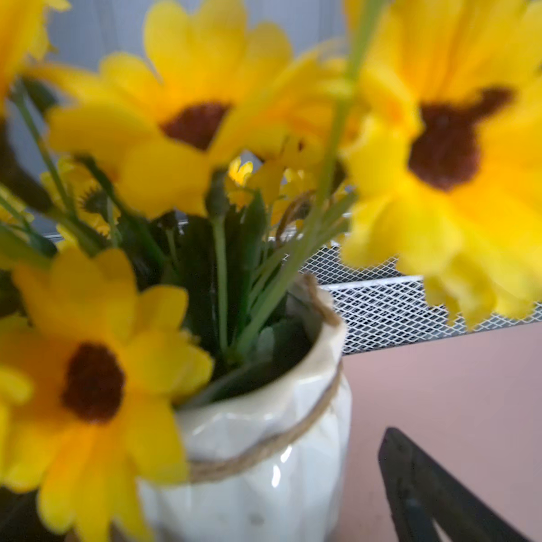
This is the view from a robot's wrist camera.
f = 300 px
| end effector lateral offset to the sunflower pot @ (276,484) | right: 1.1 centimeters |
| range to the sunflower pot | 7.3 centimeters |
